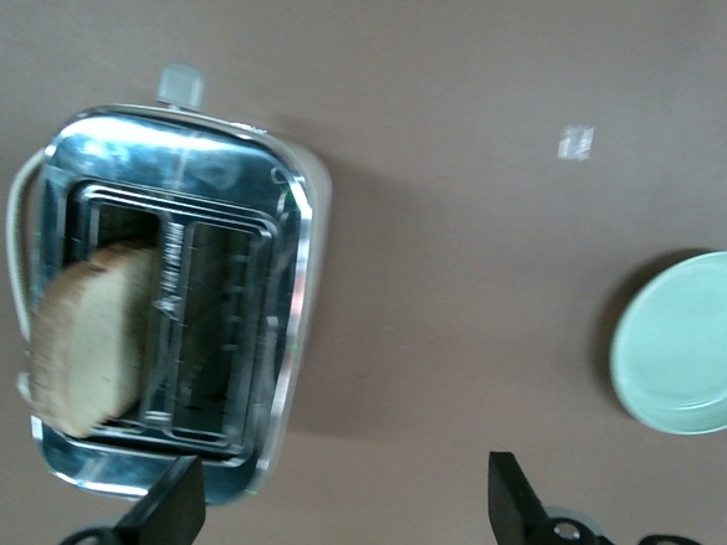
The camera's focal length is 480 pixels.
Measured along the approach axis, the fingertips are short of the slice seen at (90, 330) by 9.2 cm.
You point straight at the slice seen at (90, 330) after moving 14.3 cm to the left and 2.9 cm up.
